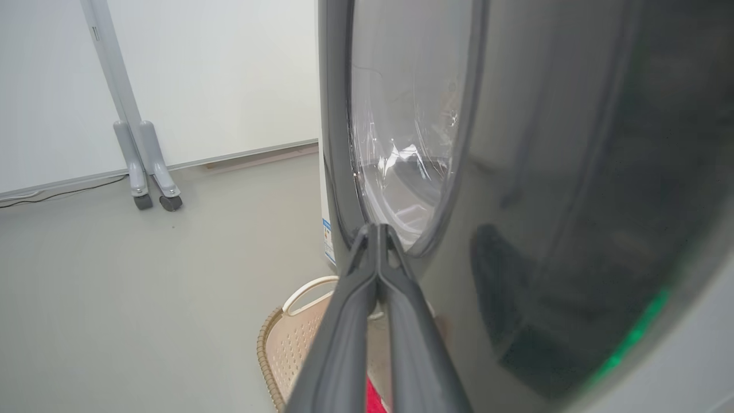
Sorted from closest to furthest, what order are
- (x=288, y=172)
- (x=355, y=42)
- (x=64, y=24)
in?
(x=355, y=42)
(x=64, y=24)
(x=288, y=172)

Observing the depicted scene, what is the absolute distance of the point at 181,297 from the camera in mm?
608

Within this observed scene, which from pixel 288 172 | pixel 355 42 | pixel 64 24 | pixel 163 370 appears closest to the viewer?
pixel 355 42

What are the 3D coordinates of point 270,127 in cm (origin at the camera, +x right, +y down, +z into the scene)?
(-34.6, -37.6, 104.0)

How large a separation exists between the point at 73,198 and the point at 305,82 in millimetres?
976

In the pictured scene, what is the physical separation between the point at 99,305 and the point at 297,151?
2.913 ft

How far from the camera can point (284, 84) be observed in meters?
1.012

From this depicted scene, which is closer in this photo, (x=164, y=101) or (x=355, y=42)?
(x=355, y=42)

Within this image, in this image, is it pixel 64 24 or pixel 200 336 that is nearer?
pixel 200 336

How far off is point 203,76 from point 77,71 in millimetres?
321

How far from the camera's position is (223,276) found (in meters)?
0.676

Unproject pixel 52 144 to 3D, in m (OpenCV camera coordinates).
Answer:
(-0.913, -0.245, 0.780)

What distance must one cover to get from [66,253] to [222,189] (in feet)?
1.575

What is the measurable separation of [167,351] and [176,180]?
88.3 centimetres

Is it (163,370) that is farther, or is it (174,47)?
(174,47)

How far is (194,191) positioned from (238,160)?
23.6 centimetres

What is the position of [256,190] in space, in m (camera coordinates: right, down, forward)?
(-0.401, -0.140, 1.042)

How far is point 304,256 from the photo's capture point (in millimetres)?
743

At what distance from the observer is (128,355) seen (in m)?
0.487

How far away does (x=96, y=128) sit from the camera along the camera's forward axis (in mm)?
817

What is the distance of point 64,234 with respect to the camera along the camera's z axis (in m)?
0.803

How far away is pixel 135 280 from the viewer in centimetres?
64.7

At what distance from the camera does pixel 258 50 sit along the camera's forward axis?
93.0 cm
